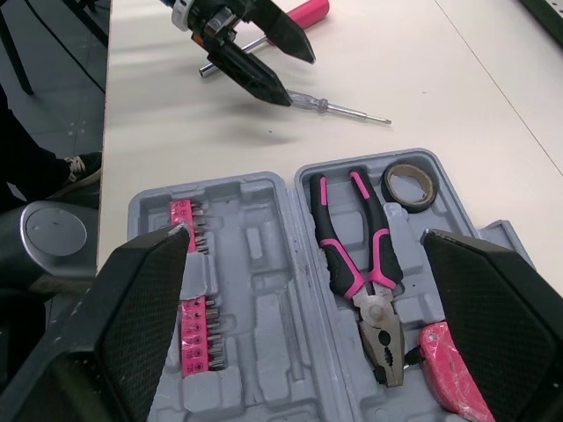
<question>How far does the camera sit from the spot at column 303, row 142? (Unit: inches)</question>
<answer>12.0</answer>
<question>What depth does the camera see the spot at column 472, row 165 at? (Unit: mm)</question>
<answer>292</answer>
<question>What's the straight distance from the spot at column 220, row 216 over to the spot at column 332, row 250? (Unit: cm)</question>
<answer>8.8</answer>
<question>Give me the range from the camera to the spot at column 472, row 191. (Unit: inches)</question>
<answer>11.0</answer>
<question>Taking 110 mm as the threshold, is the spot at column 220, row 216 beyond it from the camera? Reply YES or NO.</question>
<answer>YES.</answer>
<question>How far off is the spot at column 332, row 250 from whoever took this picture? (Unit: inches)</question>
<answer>9.3</answer>
